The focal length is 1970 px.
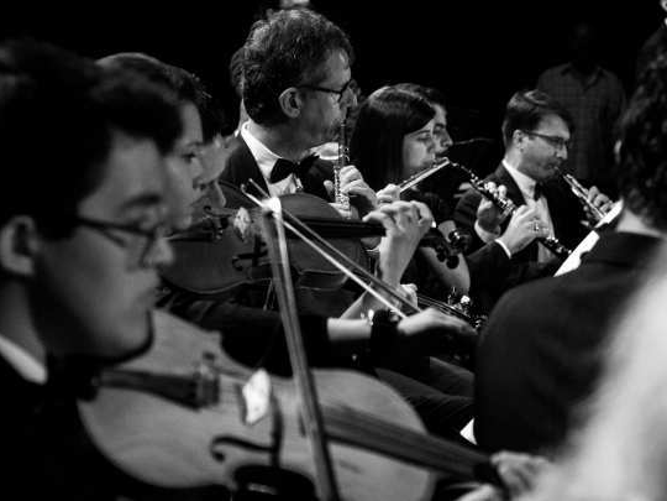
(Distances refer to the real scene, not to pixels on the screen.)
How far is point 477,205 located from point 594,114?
3513 mm

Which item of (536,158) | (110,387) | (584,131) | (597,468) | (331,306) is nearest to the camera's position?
(597,468)

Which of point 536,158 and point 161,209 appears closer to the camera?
point 161,209

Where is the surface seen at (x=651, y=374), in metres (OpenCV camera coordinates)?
(0.27, 0.10, 1.67)

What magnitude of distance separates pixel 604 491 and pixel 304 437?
0.83 m

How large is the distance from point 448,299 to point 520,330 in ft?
10.7

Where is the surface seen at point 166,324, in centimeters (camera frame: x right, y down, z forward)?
(-23, 10, 270)

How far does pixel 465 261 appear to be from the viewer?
724 centimetres

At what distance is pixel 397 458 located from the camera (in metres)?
2.41

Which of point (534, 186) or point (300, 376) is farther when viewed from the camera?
point (534, 186)

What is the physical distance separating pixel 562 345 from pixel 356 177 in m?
2.87

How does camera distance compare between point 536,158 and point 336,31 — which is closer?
point 336,31

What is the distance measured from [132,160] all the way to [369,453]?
20.7 inches

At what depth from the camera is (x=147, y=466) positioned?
2.39 meters

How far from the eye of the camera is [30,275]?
2345 millimetres

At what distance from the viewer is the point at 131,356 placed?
248cm

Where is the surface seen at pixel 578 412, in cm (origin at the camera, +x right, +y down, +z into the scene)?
(33, 22, 262)

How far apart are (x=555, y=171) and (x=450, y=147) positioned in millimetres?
1617

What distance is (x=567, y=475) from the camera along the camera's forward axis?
187cm

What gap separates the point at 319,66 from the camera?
553 centimetres

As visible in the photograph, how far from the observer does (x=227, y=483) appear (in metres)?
2.53

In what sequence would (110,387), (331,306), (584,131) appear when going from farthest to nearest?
(584,131)
(331,306)
(110,387)

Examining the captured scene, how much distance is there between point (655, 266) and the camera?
269cm
